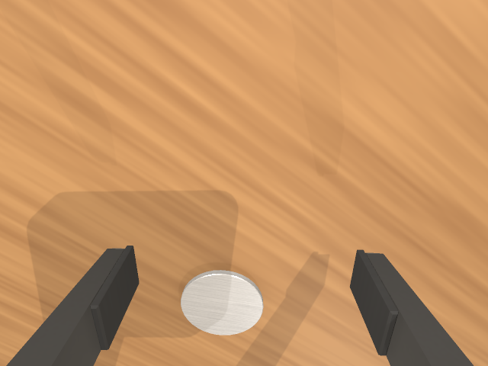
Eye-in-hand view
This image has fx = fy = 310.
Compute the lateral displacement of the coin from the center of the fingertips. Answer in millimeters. left by 7
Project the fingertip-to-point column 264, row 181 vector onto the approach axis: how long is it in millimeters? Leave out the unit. 15
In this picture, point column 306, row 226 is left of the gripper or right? right
